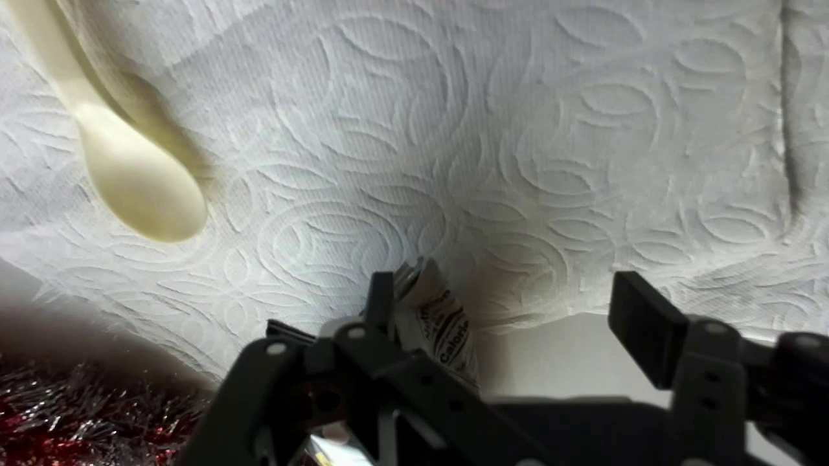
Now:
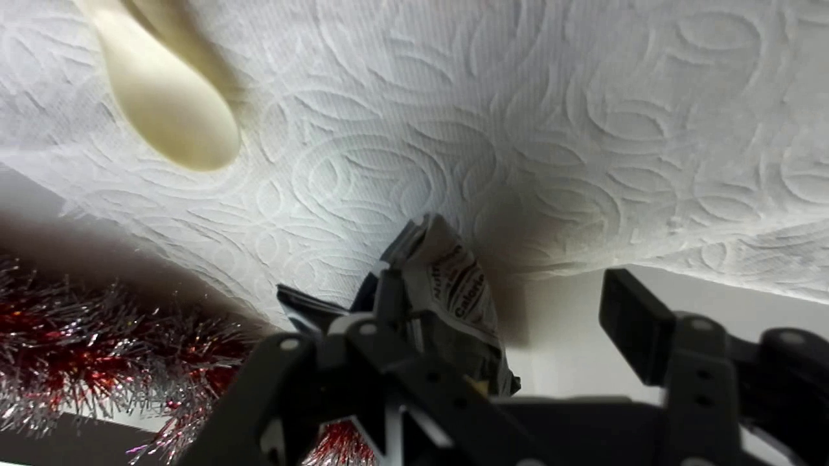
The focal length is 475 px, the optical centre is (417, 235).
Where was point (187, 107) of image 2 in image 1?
[157, 184]
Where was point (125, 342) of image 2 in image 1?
[89, 423]
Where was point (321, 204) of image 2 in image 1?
[286, 269]
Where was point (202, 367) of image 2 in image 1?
[169, 448]
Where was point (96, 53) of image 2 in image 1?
[75, 140]
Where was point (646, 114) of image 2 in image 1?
[571, 172]
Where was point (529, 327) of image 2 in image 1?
[500, 379]
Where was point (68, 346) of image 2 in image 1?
[28, 432]
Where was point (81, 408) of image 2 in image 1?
out of view
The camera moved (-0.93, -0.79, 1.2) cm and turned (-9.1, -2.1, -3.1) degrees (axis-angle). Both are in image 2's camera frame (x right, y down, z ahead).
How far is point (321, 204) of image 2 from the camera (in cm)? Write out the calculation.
In image 1: (286, 269)
Lens distortion: small
Without the rotation = (286, 269) rotated by (9.1, 2.1, 3.1) degrees = (305, 187)
Shift in y = 187 - 204 = -17 px
Pixels from centre = 187 - 235 = -48 px
Depth = (focal length × move down - pixels from centre × move ahead) / shift = (475 × (-0.79) - (-48) × 1.2) / (-17) = (-375.25 - (-57.6)) / (-17) = -317.65 / (-17) = 18.7 cm
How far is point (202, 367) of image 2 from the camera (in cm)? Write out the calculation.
In image 1: (169, 448)
Lens distortion: small
Without the rotation = (169, 448) rotated by (9.1, 2.1, 3.1) degrees = (195, 348)
Shift in y = 348 - 367 = -19 px
Pixels from centre = 348 - 235 = 113 px
Depth = (focal length × move down - pixels from centre × move ahead) / shift = (475 × (-0.79) - 113 × 1.2) / (-19) = (-375.25 - 135.6) / (-19) = -510.85 / (-19) = 26.9 cm
